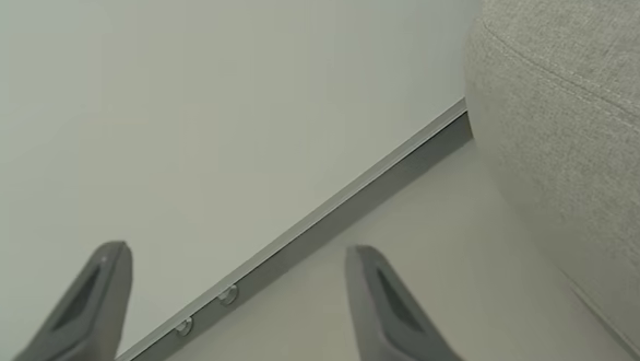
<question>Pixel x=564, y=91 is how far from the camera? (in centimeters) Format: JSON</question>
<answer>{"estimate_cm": 30.5}</answer>
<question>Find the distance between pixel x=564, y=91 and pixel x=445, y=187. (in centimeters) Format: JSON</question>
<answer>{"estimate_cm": 46.7}</answer>
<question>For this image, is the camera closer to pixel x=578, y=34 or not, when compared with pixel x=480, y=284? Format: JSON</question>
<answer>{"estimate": true}</answer>
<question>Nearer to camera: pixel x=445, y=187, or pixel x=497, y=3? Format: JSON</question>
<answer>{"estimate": "pixel x=497, y=3"}</answer>
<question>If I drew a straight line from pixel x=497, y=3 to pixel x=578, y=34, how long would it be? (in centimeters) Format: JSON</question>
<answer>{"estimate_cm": 8.4}</answer>
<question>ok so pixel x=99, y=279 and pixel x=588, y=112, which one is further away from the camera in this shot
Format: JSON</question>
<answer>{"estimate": "pixel x=588, y=112"}</answer>
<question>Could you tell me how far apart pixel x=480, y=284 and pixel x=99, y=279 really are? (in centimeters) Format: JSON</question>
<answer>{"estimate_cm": 60.1}</answer>
